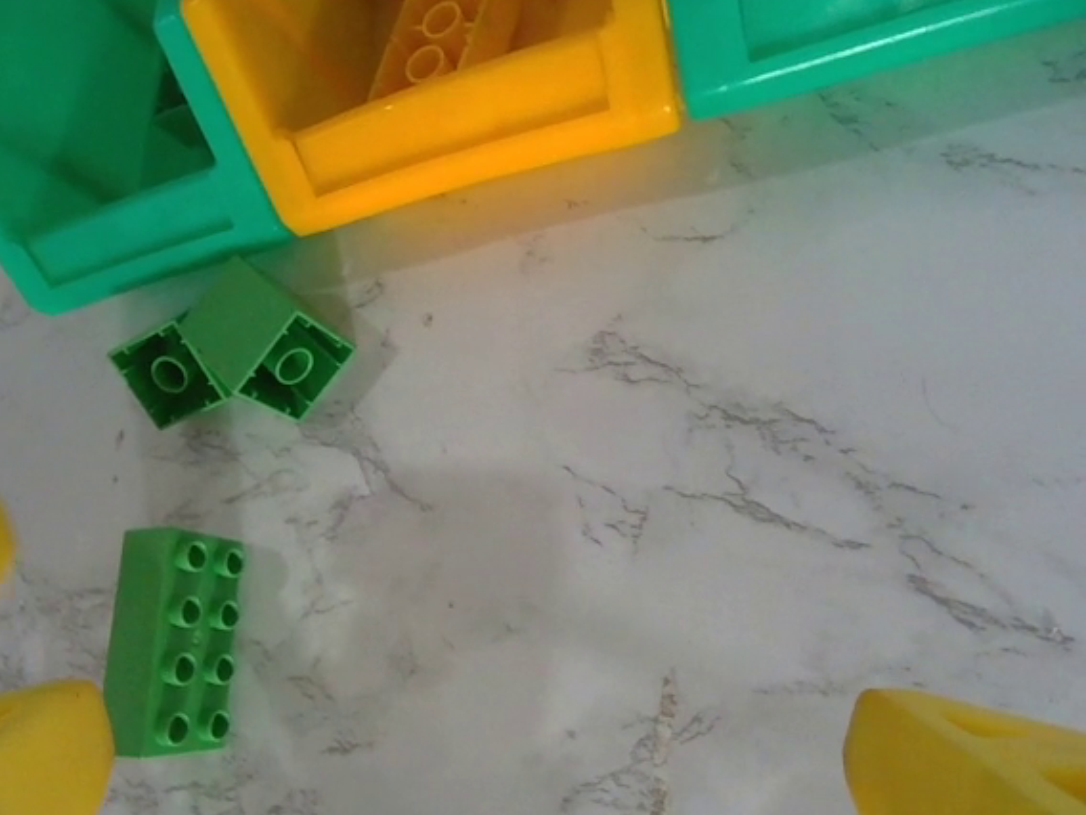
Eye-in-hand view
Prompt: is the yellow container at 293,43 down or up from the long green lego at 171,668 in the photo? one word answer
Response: Up

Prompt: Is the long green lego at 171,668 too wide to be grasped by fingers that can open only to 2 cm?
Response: Yep

